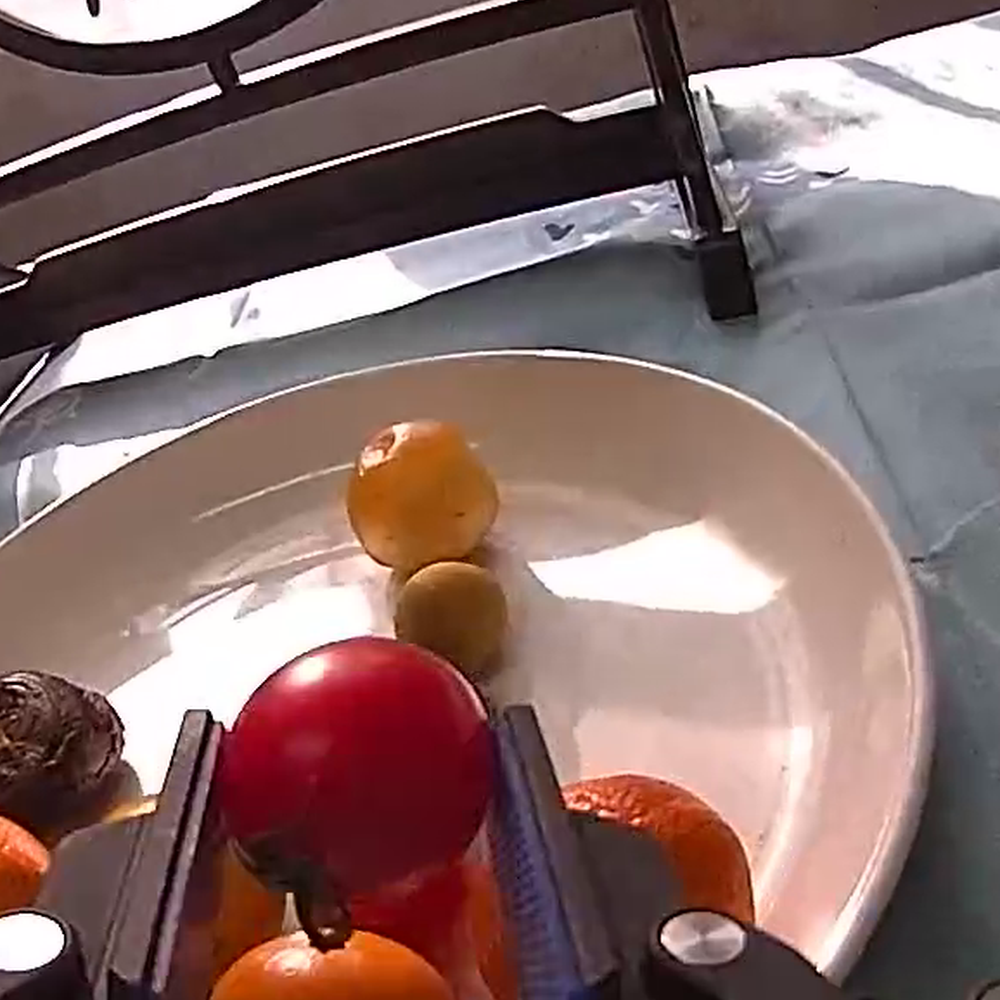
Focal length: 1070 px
Operator: Which side of the white plate near (720, 627) do I nudge, right or left, so it ends up farther from the middle of the image?
Robot: left
Operator: Placing a thin print of this photo face up on a lightbox and looking down, which side would the white plate near (720, 627) appear on: left or right?
Robot: right
